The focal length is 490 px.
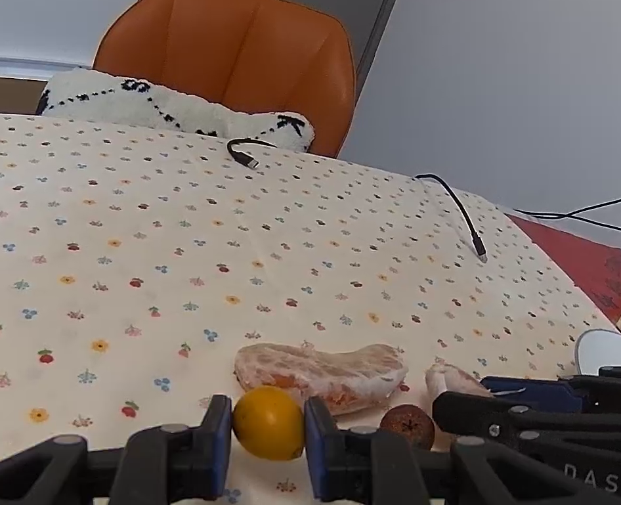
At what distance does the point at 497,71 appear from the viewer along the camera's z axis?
48.37 inches

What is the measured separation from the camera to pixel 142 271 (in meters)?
0.257

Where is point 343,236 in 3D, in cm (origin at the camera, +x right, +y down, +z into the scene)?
(2.6, -1.2, 38.1)

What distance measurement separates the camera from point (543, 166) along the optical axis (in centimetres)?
108.8

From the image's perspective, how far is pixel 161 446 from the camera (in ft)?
0.296

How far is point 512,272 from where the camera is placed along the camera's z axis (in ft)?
1.495

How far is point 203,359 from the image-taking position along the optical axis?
0.217 meters

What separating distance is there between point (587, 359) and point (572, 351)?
8.0cm

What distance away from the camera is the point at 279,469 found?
179mm

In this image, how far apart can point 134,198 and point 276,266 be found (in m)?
0.110

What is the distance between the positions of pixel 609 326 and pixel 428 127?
114.4 cm

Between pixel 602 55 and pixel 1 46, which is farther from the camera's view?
pixel 1 46

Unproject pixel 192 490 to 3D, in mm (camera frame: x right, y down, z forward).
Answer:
(-25, 52, 96)

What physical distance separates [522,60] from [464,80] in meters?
0.223

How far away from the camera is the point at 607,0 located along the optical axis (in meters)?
0.897

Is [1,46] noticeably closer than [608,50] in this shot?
No

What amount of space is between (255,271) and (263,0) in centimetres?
76.8

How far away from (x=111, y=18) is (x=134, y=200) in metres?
1.374

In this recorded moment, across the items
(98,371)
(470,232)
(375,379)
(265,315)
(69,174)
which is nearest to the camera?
(98,371)

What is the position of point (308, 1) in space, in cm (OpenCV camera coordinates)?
(0.9, -88.9, 157.1)

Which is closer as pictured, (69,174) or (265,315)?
(265,315)

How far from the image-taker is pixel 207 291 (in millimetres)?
262

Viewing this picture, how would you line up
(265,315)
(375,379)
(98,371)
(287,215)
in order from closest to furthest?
1. (98,371)
2. (375,379)
3. (265,315)
4. (287,215)
